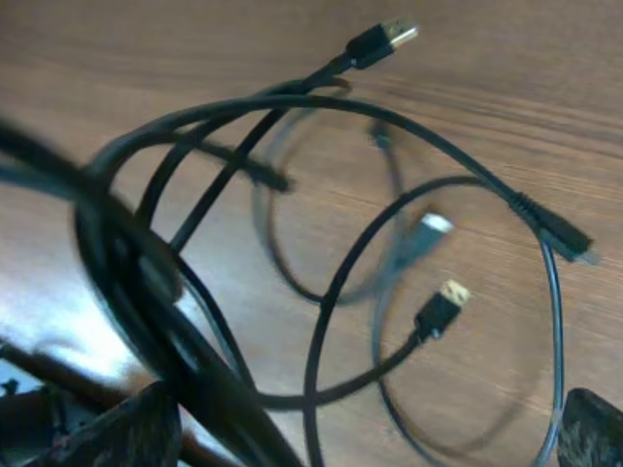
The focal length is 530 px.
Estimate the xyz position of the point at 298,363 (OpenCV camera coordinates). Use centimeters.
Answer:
(-0.9, 10.8, 44.8)

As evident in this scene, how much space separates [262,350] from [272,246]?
90mm

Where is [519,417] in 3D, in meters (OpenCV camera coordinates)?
(0.145, 0.128, 0.355)

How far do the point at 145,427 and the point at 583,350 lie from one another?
0.332 meters

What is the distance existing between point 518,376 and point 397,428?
10.1cm

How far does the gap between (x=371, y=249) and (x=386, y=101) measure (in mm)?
123

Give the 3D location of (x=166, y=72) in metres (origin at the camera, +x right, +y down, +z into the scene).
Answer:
(-0.148, -0.167, 0.562)

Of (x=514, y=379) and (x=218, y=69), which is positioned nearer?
(x=514, y=379)

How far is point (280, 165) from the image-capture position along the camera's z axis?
1.567 feet

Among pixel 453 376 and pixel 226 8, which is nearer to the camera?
pixel 453 376

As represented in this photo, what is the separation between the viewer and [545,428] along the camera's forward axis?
346 mm

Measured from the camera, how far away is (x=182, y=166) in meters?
0.536

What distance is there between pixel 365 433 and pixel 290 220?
18.5cm

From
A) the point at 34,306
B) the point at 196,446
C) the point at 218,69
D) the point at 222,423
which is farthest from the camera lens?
the point at 34,306

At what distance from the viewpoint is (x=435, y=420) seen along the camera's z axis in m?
0.385

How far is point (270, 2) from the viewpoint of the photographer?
50.4 centimetres

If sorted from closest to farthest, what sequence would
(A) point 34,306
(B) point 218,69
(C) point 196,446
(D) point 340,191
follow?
(D) point 340,191, (C) point 196,446, (B) point 218,69, (A) point 34,306

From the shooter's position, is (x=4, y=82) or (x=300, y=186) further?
(x=4, y=82)

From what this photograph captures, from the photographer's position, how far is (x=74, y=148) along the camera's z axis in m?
0.619

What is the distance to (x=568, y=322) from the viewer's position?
13.57 inches

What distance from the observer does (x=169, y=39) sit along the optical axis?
0.566 meters

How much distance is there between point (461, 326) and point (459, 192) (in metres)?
0.100

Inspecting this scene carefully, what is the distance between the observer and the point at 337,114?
1.490ft
